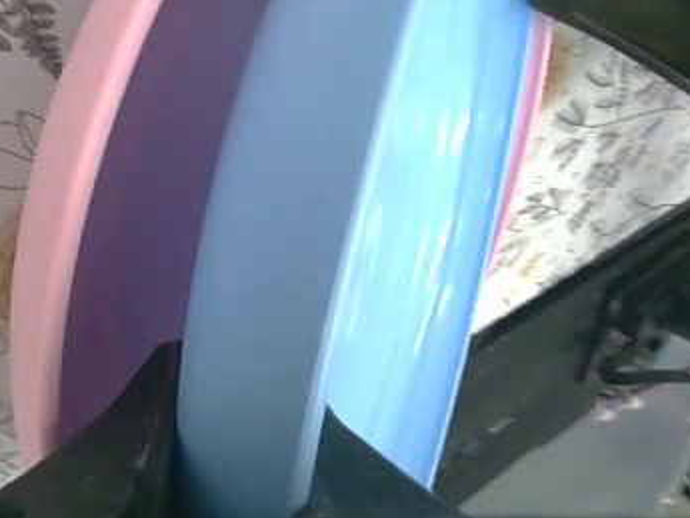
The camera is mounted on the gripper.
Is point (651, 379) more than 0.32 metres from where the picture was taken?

Yes.

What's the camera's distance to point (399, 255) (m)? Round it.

It's 0.22 metres away.

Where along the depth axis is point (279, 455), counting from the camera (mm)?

The camera is 80 millimetres from point (279, 455).

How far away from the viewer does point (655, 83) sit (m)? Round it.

About 0.36 metres from the camera.

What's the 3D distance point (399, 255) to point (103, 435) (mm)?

It comes to 131 millimetres.

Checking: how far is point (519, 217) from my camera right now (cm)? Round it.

Somewhere near 33 centimetres.

